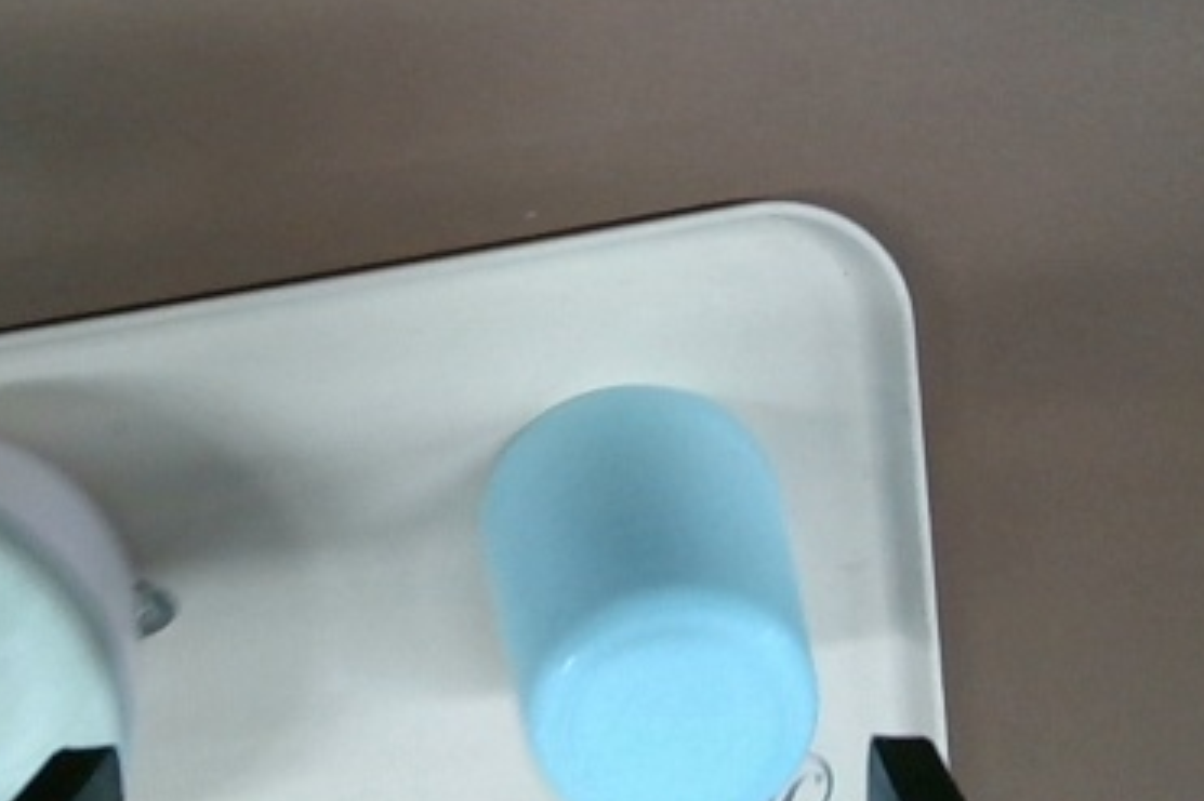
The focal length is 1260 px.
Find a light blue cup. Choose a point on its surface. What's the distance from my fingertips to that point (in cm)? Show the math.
Where the fingertips would meet: at (502, 764), depth ≈ 16.4 cm
Light blue cup: at (640, 559), depth ≈ 23.8 cm
Forward = object depth − fingertip depth = 23.8 − 16.4 = 7.4 cm
Right of the fingertips ≈ 2.2 cm
Down from the fingertips ≈ -1.1 cm
Straight-line distance = √(forward² + right² + down²) = √(7.4² + 2.2² + (-1.1)²) = 7.8 cm
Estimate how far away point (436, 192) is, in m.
0.293
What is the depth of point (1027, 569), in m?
0.334
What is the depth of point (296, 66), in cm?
28.2
